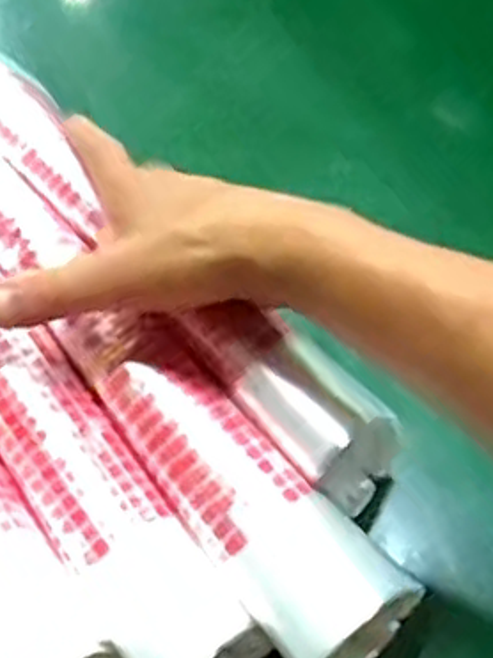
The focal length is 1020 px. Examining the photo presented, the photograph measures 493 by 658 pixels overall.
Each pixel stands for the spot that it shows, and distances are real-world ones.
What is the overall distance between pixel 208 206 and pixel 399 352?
0.302 feet

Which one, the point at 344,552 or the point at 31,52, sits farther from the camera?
the point at 31,52

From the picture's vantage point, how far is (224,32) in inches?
24.84

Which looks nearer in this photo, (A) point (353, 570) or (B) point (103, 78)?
(A) point (353, 570)

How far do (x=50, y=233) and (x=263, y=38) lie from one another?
0.861 ft

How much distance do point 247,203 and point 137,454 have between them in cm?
10.6

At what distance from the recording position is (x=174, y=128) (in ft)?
1.972

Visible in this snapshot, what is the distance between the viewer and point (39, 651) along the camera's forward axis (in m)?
0.358

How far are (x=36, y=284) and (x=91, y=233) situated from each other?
0.061m

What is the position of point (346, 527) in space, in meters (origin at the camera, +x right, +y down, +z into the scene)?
(0.036, 0.072, 0.385)

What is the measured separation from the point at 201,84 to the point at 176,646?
35.8 cm

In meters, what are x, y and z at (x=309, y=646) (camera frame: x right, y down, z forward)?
(0.021, 0.108, 0.364)

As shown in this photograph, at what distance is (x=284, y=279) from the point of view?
0.353 meters

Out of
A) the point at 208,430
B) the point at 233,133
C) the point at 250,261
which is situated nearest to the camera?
the point at 250,261

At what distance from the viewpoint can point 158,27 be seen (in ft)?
2.077

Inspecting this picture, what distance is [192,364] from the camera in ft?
1.334

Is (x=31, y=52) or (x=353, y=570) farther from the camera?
(x=31, y=52)

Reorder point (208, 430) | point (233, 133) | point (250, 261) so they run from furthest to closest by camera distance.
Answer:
point (233, 133)
point (208, 430)
point (250, 261)

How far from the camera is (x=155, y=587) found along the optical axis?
0.377 metres

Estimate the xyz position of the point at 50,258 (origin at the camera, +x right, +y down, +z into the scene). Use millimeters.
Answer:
(-83, -30, 428)

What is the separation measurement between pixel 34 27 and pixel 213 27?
0.113 metres

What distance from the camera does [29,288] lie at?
384 mm

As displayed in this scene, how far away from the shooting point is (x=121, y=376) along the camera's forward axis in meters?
0.402
